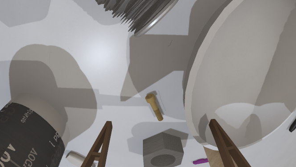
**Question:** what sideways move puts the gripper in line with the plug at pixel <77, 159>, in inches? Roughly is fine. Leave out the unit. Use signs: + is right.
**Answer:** -3

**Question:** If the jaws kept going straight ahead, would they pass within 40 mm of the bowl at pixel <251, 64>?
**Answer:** no

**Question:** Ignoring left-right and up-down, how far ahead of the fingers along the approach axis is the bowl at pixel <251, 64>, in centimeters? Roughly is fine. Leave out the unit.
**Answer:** 2

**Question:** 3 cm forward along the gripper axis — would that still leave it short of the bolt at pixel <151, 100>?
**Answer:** no

